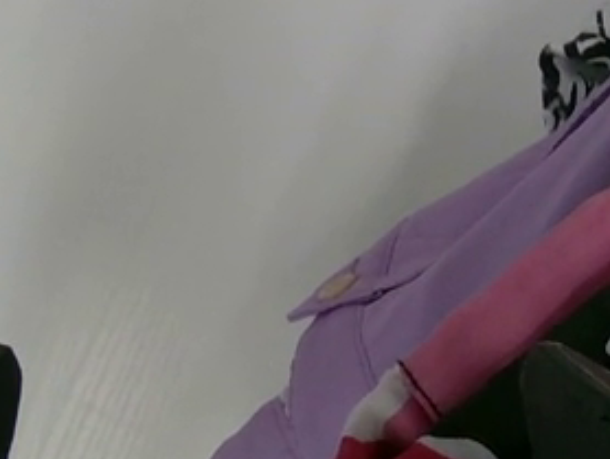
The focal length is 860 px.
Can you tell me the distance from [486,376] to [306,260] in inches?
8.21

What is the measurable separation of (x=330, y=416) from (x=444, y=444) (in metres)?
0.083

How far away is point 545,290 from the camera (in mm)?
206

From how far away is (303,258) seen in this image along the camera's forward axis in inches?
16.00

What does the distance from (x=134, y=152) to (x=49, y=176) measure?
4.2cm

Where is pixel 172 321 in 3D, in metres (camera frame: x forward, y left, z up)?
(0.400, 0.062, -0.043)

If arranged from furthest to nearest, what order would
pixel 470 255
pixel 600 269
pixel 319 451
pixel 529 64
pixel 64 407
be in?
pixel 529 64 > pixel 64 407 > pixel 319 451 > pixel 470 255 > pixel 600 269

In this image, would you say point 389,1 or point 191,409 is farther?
point 389,1

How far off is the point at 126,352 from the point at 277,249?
85 millimetres

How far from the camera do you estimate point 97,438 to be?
1.286 feet

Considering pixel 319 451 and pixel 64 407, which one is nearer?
pixel 319 451

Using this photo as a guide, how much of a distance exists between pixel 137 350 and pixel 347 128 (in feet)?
0.475

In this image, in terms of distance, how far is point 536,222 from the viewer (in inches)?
9.49

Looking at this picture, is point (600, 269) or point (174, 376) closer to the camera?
point (600, 269)

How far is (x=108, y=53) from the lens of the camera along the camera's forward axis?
1.371 feet

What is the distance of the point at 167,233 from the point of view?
0.406 meters

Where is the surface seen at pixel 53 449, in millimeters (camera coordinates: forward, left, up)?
(391, 116, -101)

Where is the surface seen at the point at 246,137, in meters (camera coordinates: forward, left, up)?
(0.414, 0.028, 0.044)

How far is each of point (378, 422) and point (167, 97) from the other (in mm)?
256

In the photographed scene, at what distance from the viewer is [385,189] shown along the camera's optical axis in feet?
1.354

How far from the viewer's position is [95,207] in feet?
1.335

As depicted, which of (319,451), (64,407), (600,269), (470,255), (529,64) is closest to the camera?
(600,269)

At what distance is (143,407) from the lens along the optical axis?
394mm
